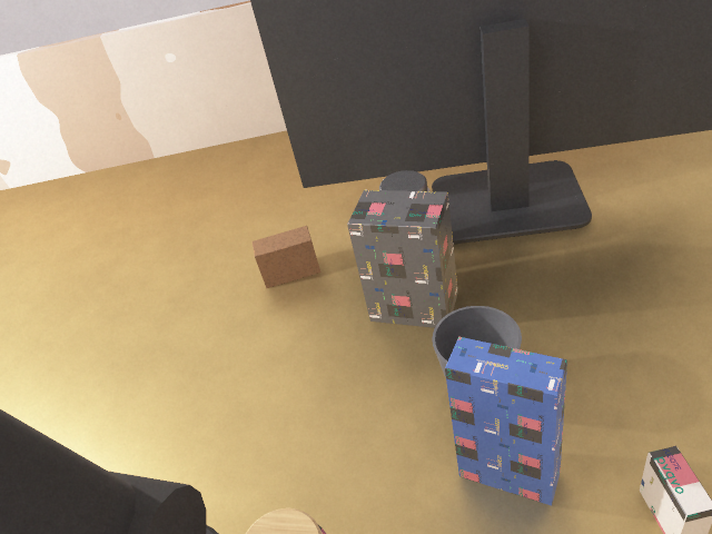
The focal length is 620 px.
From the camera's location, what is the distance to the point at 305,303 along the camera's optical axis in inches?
34.11

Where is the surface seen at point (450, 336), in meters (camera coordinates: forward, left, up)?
(0.686, -0.104, -0.077)

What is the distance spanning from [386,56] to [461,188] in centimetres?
26.9

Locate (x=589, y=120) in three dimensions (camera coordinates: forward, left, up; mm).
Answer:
(856, -321, 202)

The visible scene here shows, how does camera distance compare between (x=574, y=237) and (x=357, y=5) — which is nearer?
(x=357, y=5)

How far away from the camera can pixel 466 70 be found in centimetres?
81.2

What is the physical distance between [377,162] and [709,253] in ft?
1.498

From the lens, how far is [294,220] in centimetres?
102.0

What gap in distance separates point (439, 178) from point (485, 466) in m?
0.540

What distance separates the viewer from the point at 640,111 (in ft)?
2.775

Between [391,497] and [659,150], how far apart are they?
2.316 feet

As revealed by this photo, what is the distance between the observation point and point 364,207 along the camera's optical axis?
0.729 metres

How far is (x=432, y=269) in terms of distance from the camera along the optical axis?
28.36 inches

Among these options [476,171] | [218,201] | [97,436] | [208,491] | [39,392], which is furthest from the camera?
[218,201]

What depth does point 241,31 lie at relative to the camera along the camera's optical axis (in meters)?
1.127

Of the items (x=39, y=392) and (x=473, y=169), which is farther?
(x=473, y=169)

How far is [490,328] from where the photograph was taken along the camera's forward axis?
68.5 cm
